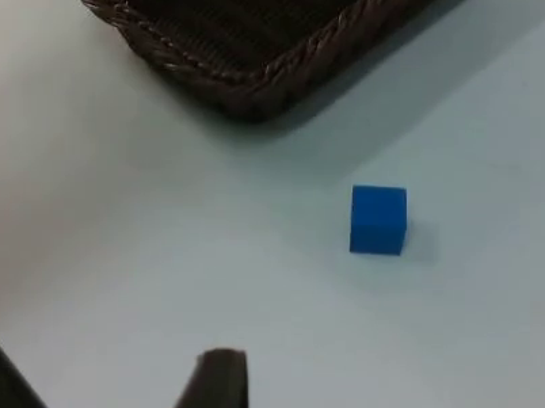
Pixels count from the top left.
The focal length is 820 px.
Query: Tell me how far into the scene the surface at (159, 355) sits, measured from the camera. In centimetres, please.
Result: 42.8
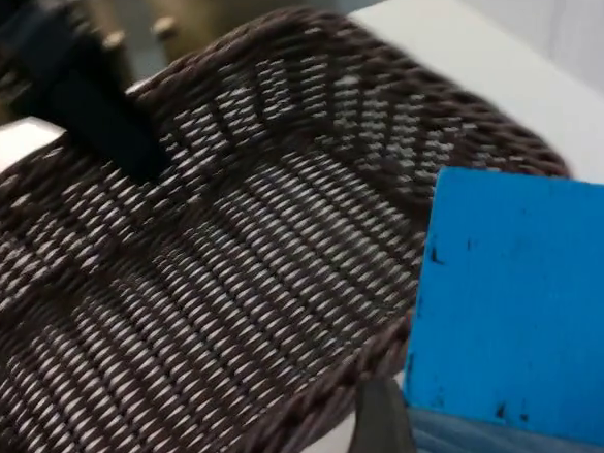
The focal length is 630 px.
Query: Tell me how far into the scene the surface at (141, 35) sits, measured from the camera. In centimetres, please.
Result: 110.7
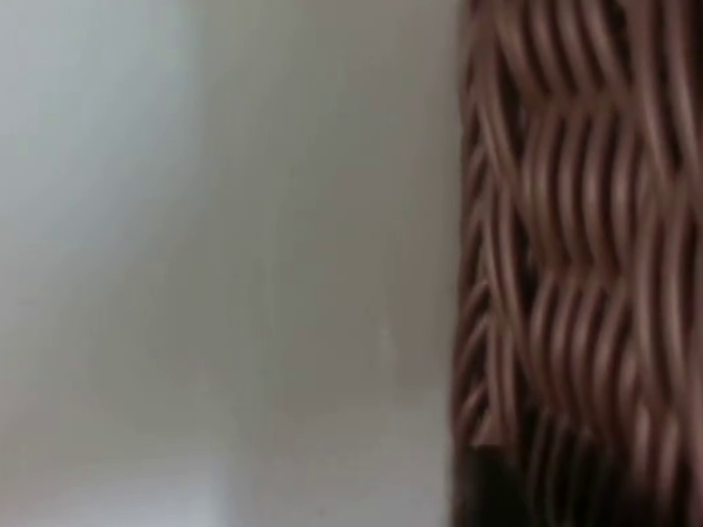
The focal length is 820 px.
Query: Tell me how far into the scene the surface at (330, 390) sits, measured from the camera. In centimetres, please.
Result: 14.0
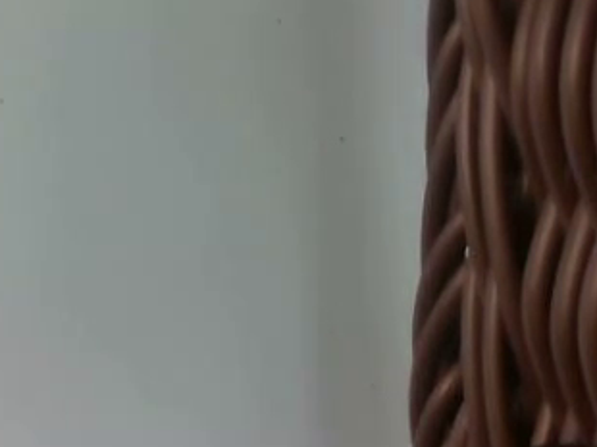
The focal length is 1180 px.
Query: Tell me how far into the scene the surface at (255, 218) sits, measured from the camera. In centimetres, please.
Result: 35.4
